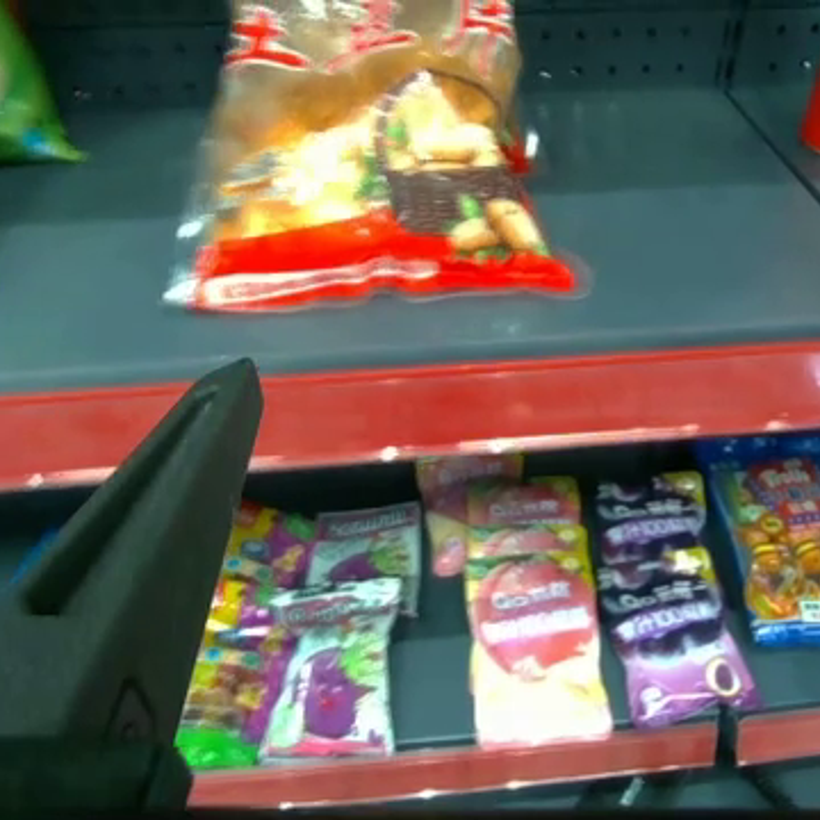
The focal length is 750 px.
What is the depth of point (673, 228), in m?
0.396
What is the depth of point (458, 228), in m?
0.337
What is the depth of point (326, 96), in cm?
34.0
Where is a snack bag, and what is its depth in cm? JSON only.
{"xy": [331, 714], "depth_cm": 59.8}
